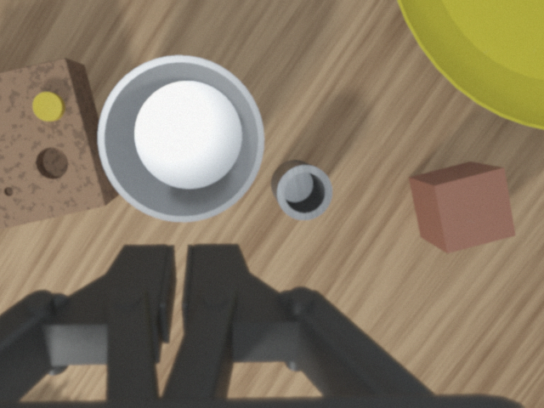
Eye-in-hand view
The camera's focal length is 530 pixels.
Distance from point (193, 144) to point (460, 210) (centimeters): 16.4
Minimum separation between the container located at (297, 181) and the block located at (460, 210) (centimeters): 5.9
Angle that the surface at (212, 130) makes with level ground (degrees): 0
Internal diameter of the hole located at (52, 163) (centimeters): 1.8
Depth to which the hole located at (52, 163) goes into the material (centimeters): 1.2
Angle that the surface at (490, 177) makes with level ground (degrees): 1
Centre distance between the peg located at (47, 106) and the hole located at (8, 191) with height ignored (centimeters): 5.3
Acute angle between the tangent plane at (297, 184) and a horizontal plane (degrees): 0
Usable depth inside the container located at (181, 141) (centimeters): 6.4
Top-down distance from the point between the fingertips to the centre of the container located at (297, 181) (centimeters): 5.9
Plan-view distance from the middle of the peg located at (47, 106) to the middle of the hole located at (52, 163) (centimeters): 3.1
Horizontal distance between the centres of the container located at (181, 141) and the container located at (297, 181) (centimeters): 7.4
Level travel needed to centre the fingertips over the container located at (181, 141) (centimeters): 2.1
